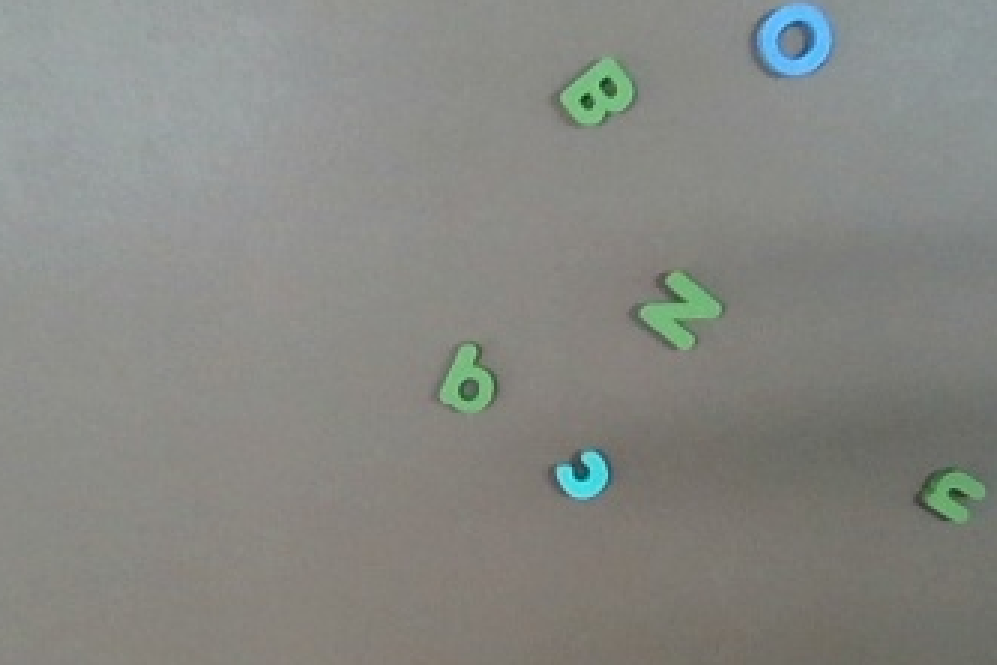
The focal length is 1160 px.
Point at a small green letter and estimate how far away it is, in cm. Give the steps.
Pixel: (600, 94)
Endpoints: (574, 119), (625, 68)
Span in the image = √((625 − 574)² + (119 − 68)²) = 72 px
Real span ≈ 3.4 cm
Depth = focal length × real span / span in the image = 1160 × 3.4 / 72 = 54.8 cm
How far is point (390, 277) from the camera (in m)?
0.581
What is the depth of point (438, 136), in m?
0.568
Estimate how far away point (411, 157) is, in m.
0.570
